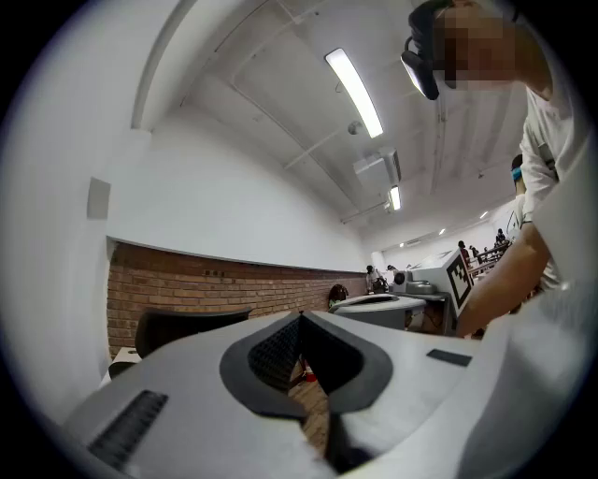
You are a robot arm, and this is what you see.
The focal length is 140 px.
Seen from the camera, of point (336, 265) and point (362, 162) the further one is point (336, 265).
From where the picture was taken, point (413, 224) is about 4.22 m away.
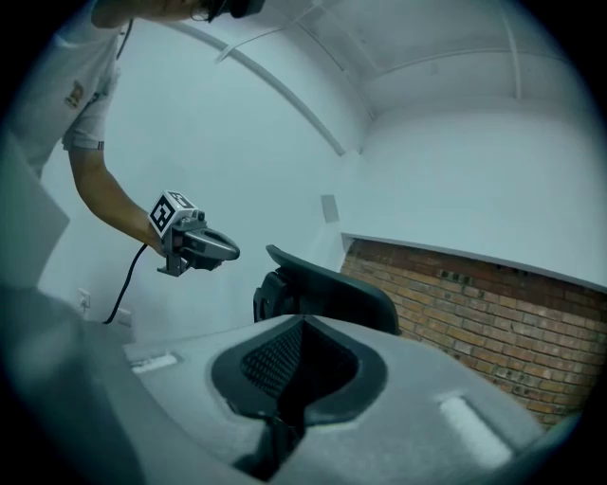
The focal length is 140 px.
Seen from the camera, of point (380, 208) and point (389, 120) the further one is point (389, 120).
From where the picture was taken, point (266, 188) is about 0.95 m away.
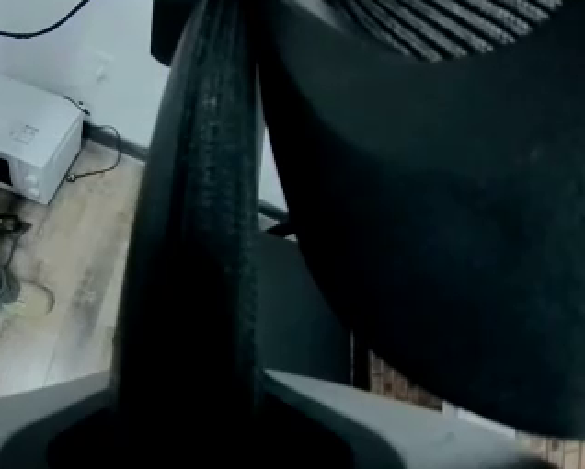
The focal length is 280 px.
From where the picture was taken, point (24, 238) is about 0.71 m away.
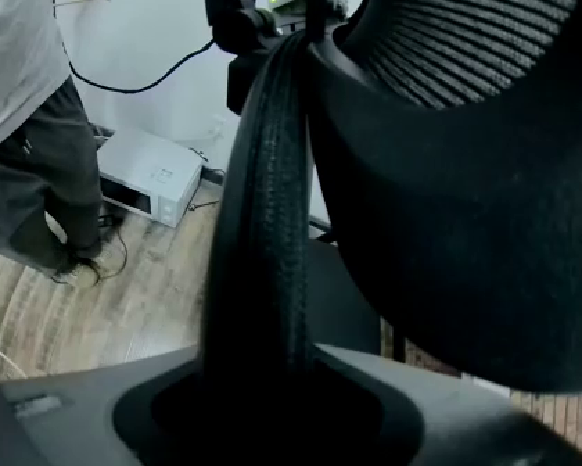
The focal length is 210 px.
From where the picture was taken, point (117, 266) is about 0.81 m away.
